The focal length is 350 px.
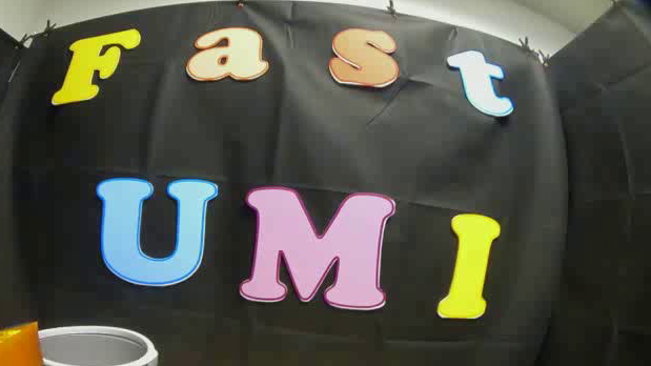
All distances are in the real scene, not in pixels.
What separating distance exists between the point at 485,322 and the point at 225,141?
0.855 metres

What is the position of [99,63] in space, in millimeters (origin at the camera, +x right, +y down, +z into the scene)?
(-640, -465, 812)

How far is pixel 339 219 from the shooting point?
76.8 centimetres

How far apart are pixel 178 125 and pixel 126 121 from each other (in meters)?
0.148

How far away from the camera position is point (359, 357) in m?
0.698

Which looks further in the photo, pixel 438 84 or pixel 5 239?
pixel 438 84

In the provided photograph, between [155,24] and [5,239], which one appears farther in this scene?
[155,24]

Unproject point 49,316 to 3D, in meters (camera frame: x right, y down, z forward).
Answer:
(-0.724, 0.379, 0.604)

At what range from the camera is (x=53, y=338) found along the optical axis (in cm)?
35.2

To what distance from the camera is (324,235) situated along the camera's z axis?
0.753 metres

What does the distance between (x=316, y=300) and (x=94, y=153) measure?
2.314 ft

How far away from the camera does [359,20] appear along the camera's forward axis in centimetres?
103.5

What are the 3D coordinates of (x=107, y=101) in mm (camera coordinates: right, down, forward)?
(-575, -293, 778)

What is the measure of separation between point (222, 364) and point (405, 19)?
1357 mm

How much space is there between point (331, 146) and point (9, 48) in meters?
1.211

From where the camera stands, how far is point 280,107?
2.789 ft

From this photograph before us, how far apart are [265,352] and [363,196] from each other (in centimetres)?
47.4

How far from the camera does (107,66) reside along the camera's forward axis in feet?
2.667

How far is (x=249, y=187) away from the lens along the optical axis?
0.768 metres

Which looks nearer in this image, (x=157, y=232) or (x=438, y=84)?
(x=157, y=232)

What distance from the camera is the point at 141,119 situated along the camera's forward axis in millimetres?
779
